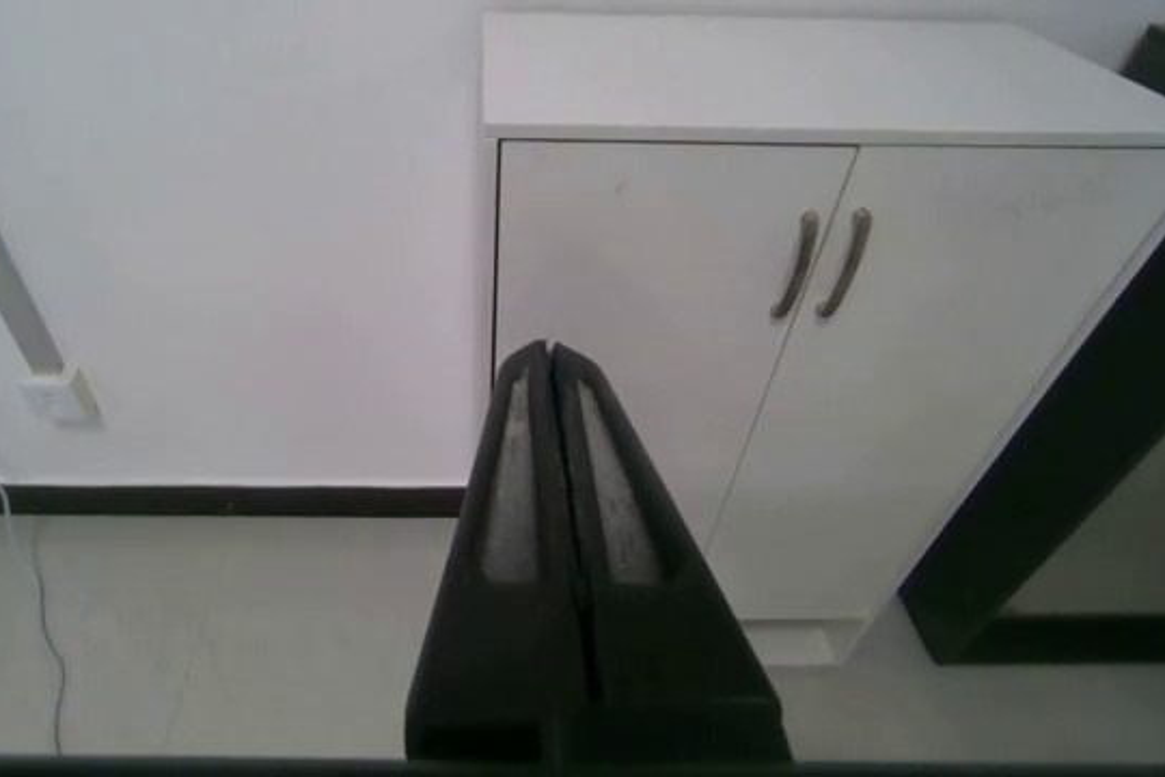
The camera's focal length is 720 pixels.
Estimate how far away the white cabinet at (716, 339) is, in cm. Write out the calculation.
Real span ≈ 48.4 cm
Endpoints: (495, 336), (1075, 345)
Span in the image = √((1075 - 495)² + (345 - 336)²) = 580 px
Depth = focal length · real span / span in the image = 720 · 48.4 / 580 = 60.1 cm
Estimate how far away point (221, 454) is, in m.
1.048
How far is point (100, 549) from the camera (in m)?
1.093
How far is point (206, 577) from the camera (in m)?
1.065
